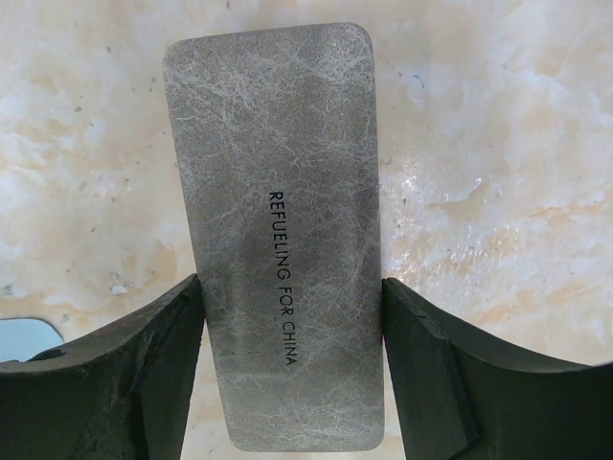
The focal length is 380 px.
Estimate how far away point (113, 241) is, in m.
0.17
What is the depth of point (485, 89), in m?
0.15
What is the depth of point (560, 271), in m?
0.17
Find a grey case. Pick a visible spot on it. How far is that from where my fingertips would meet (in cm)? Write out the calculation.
Where the fingertips would meet: at (297, 284), depth ≈ 14.9 cm
Grey case: at (273, 114), depth ≈ 11.5 cm
Forward = object depth − fingertip depth = 11.5 − 14.9 = -3.4 cm
Right of the fingertips ≈ -0.6 cm
Down from the fingertips ≈ -5.7 cm
Distance = √(forward² + right² + down²) = √((-3.4)² + (-0.6)² + (-5.7)²) = 6.7 cm
